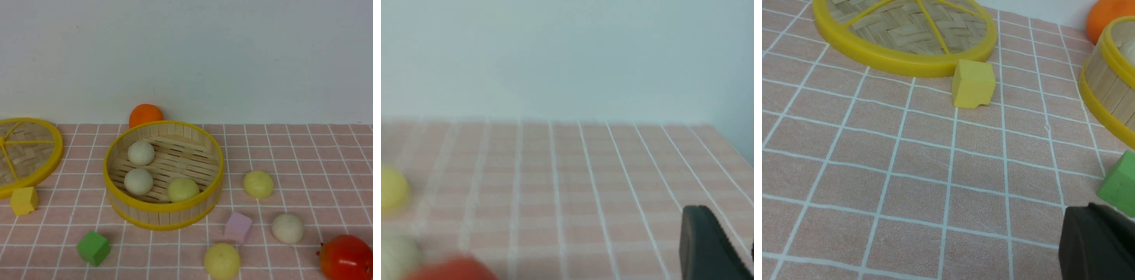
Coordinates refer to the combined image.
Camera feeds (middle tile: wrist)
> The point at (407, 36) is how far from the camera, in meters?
Around 0.516m.
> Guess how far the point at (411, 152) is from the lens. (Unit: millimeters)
Around 497mm.
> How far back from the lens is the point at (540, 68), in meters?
Around 0.530m.
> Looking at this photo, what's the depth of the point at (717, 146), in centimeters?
Around 52.1cm.
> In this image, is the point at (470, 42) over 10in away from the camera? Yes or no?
Yes.
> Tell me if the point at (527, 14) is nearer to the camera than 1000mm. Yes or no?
Yes.
